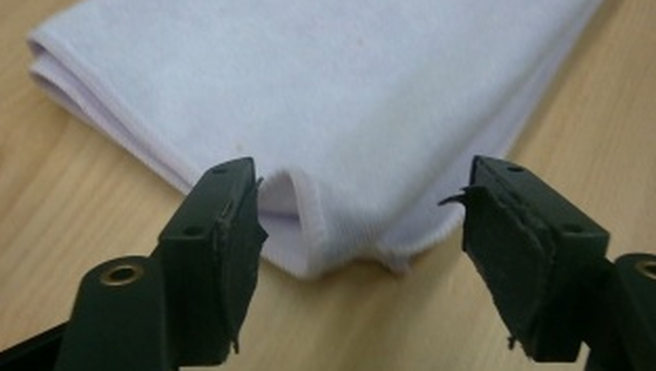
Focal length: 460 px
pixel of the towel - (338, 63)
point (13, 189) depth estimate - 180 millimetres
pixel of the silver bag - Silver bag not found
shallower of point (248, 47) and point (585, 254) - Point (585, 254)
